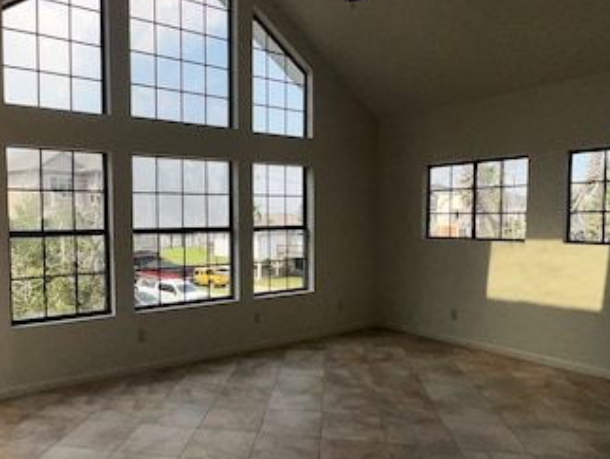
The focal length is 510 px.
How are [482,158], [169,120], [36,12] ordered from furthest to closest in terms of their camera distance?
[482,158] → [169,120] → [36,12]

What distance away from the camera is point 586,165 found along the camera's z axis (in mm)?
5331

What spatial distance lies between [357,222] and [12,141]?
168 inches

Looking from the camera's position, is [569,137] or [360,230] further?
[360,230]

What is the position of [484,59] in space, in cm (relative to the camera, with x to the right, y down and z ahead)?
(172, -167, 541)

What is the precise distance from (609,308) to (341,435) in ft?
10.00

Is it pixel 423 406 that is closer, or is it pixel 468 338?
pixel 423 406

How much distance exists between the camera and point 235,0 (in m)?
5.55

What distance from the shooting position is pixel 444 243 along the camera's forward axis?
6383 mm

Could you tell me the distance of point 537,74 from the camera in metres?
5.40

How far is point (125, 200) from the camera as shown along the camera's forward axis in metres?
4.62

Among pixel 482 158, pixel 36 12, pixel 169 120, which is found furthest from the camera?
pixel 482 158

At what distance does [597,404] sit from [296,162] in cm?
370

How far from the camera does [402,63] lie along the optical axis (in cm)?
588

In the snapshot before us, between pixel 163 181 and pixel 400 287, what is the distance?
344 cm

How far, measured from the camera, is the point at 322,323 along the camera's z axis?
647 cm

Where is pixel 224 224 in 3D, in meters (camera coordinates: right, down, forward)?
(-0.92, -0.04, 5.54)

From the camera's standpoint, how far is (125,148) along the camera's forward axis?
15.2 ft

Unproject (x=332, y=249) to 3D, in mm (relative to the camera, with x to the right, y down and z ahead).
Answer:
(295, 264, 6554)

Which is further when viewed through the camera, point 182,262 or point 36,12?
point 182,262

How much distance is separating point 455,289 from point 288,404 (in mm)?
2943

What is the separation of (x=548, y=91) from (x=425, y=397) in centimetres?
328

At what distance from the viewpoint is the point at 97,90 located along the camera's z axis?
455 centimetres
